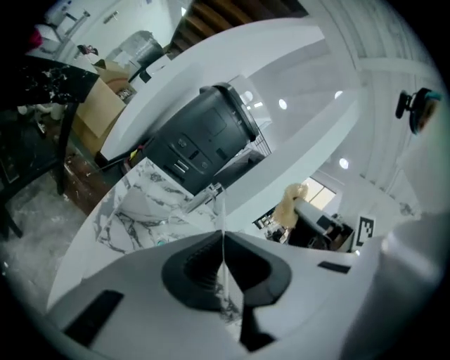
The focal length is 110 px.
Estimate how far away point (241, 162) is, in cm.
112.1
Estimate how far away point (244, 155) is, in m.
1.192
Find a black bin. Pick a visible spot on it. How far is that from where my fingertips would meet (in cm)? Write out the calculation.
Where the fingertips would meet: at (230, 228), depth ≈ 11.0 cm
Black bin: at (204, 137), depth ≈ 68.2 cm
Forward = object depth - fingertip depth = 68.2 - 11.0 = 57.2 cm
Right of the fingertips ≈ -13.2 cm
Down from the fingertips ≈ -33.6 cm
Distance = √(forward² + right² + down²) = √(57.2² + (-13.2)² + (-33.6)²) = 67.6 cm
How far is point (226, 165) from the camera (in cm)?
127.3
